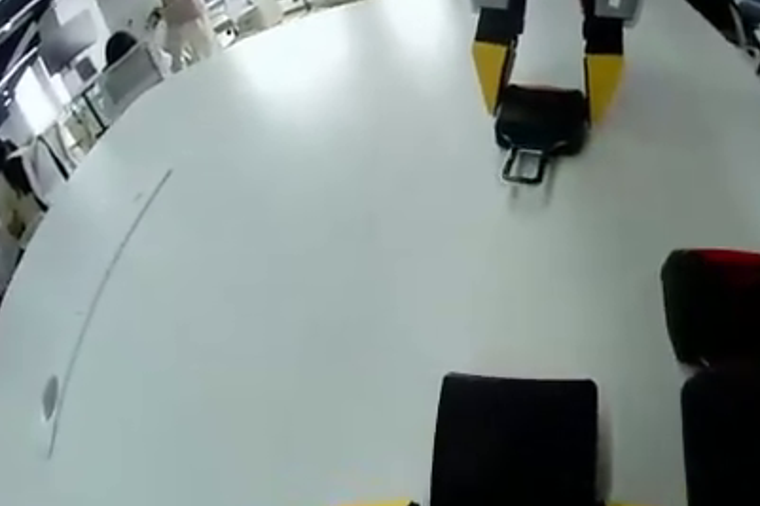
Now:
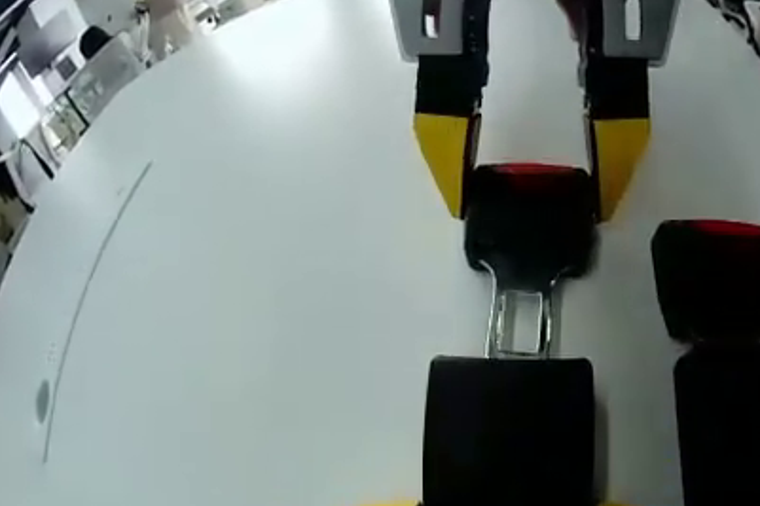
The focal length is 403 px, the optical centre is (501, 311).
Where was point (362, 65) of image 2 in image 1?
[381, 84]
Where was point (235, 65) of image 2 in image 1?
[255, 78]
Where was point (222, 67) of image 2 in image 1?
[242, 79]
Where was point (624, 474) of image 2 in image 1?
[628, 490]
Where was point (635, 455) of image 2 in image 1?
[639, 472]
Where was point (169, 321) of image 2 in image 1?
[182, 324]
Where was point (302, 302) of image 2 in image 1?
[316, 313]
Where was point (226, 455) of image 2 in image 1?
[233, 459]
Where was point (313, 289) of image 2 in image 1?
[328, 300]
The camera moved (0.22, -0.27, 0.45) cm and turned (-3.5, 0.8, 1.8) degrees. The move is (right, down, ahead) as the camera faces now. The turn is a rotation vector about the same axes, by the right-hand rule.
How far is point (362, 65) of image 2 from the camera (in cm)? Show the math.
Match in image 1: (381, 84)
Lens distortion: too large to triangulate
Depth by eye ≈ 25.7 cm
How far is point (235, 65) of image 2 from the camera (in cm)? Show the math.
Match in image 1: (255, 78)
Lens distortion: too large to triangulate
Depth by eye ≈ 31.1 cm
